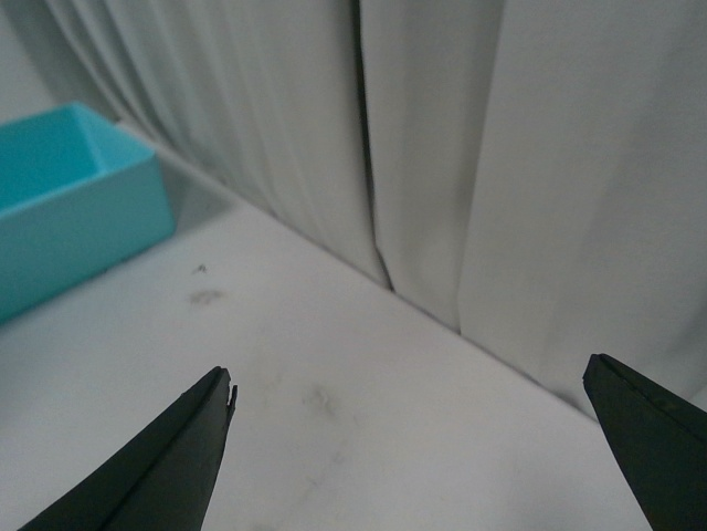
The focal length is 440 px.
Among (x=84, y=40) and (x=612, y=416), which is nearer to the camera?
(x=612, y=416)

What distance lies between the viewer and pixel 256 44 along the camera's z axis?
31.9cm

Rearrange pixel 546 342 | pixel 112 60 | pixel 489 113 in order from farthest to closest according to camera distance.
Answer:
pixel 112 60, pixel 546 342, pixel 489 113

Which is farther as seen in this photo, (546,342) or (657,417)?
(546,342)

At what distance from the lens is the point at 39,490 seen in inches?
12.52

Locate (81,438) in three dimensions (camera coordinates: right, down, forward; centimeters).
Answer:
(-21.6, 13.3, 34.5)

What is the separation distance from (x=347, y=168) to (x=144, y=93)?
395mm

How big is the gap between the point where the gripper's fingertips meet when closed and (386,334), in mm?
290

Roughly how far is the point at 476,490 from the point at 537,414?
7.4 centimetres

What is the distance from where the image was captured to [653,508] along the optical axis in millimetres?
79

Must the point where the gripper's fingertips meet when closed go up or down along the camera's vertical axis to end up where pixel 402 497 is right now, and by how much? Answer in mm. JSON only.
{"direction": "down", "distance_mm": 127}

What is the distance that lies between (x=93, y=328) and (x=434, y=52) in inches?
15.57

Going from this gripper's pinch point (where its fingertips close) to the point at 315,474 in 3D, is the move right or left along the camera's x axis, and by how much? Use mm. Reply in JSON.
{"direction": "left", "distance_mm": 35}

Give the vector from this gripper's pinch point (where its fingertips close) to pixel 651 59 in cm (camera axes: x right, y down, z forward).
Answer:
(10.1, -10.0, 5.9)

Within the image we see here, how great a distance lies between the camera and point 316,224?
1.459ft

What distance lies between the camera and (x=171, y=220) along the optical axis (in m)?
0.505

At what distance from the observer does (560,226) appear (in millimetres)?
226

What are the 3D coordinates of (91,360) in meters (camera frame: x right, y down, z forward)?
(-0.241, 0.082, 0.400)

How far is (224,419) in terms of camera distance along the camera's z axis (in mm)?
97

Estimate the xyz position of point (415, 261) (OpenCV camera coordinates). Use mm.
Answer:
(50, -7, 358)

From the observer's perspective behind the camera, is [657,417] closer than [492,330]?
Yes

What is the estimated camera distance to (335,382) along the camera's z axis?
0.358 metres

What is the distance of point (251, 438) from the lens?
329 millimetres

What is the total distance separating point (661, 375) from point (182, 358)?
35.6 centimetres

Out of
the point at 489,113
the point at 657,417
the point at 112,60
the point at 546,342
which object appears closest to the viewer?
the point at 657,417

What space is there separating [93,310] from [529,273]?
41.5 centimetres

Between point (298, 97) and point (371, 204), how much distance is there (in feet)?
0.330
